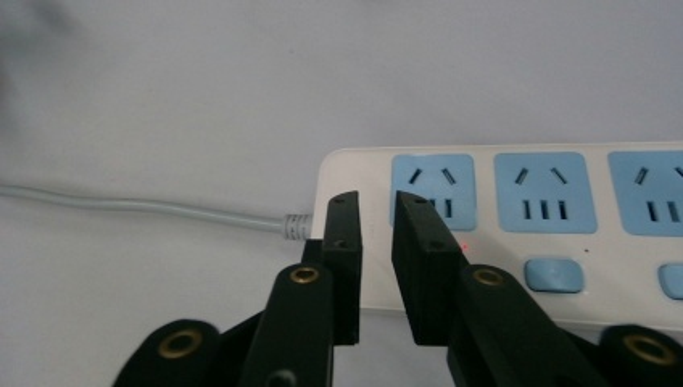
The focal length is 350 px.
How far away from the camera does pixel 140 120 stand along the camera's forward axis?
0.234 m

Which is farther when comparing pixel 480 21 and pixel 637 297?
pixel 480 21

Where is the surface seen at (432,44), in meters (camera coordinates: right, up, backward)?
(0.055, 0.089, -0.206)

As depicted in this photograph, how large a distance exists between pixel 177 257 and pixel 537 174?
178mm

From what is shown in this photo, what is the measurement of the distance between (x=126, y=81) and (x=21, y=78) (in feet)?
0.353

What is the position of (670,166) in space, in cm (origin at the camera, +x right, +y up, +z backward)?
(12.2, 1.0, -12.8)

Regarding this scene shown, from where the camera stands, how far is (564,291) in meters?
0.119

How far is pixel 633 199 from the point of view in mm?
126

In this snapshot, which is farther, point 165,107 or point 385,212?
point 165,107

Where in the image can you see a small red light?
(464,245)

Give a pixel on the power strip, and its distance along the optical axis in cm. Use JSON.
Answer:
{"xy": [516, 218], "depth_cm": 13.2}

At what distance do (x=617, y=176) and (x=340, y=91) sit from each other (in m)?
0.140

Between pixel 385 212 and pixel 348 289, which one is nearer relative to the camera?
pixel 348 289

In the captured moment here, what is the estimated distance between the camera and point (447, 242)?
0.250ft

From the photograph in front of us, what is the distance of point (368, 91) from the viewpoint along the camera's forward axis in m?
0.203

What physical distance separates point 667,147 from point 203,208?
208 millimetres

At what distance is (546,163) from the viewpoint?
5.40 inches

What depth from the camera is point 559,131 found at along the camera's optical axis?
169mm

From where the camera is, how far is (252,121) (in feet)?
0.698
